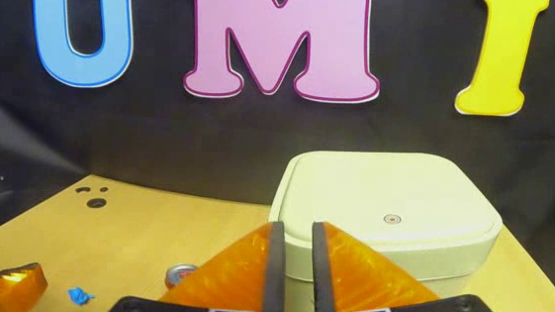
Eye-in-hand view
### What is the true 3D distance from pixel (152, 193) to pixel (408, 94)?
It comes to 68.2 cm.

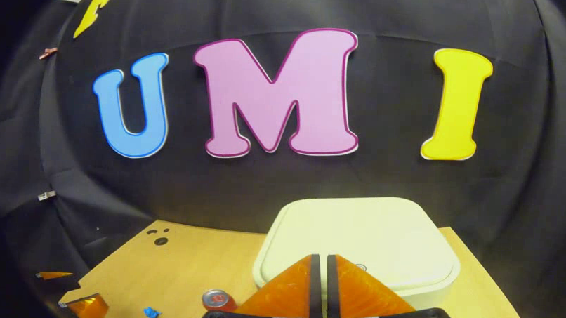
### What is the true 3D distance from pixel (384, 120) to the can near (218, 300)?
It comes to 51.7 cm.

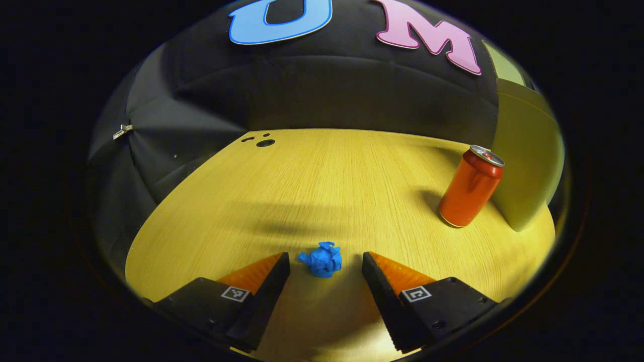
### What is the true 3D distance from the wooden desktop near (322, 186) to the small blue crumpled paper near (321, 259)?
It comes to 14.1 cm.

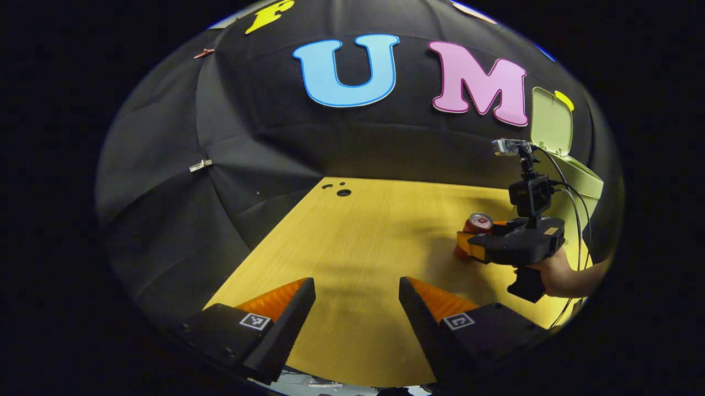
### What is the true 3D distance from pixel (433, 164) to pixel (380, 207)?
It comes to 26.1 cm.

